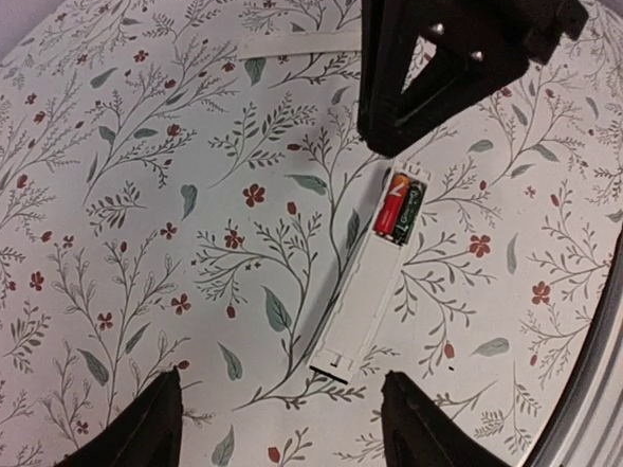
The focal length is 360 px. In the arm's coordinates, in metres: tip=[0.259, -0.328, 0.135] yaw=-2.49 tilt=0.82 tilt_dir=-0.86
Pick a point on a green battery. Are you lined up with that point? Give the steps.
Green battery: pixel (407, 217)
Going straight down, the gripper lands at: (296, 364)
Offset right in the picture: about 0.072 m
Offset up in the picture: about 0.088 m
Picture right, in the arm's axes = (cos(yaw), sin(yaw)) = (cos(-2.49), sin(-2.49)) = (-0.795, -0.606)
Picture up, in the arm's axes = (-sin(yaw), cos(yaw)) = (0.606, -0.795)
Move = offset right * picture right + offset up * picture up = 0.072 * (-0.795, -0.606) + 0.088 * (0.606, -0.795) = (-0.004, -0.114) m
Goal = tip + move = (0.259, -0.328) + (-0.004, -0.114) = (0.255, -0.442) m
Distance to move = sqrt((-0.004)^2 + (-0.114)^2) = 0.114 m
Lined up (within 0.02 m)? 0.114 >= 0.02, so no
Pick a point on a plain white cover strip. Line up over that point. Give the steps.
Plain white cover strip: pixel (278, 43)
Going straight down, the gripper lands at: (296, 364)
Offset right in the picture: about -0.012 m
Offset up in the picture: about 0.268 m
Picture right, in the arm's axes = (cos(yaw), sin(yaw)) = (cos(-2.49), sin(-2.49)) = (-0.795, -0.606)
Picture up, in the arm's axes = (-sin(yaw), cos(yaw)) = (0.606, -0.795)
Move = offset right * picture right + offset up * picture up = -0.012 * (-0.795, -0.606) + 0.268 * (0.606, -0.795) = (0.172, -0.206) m
Goal = tip + move = (0.259, -0.328) + (0.172, -0.206) = (0.431, -0.534) m
Distance to move = sqrt(0.172^2 + (-0.206)^2) = 0.268 m
Lined up before moving (within 0.02 m)? 0.268 >= 0.02, so no
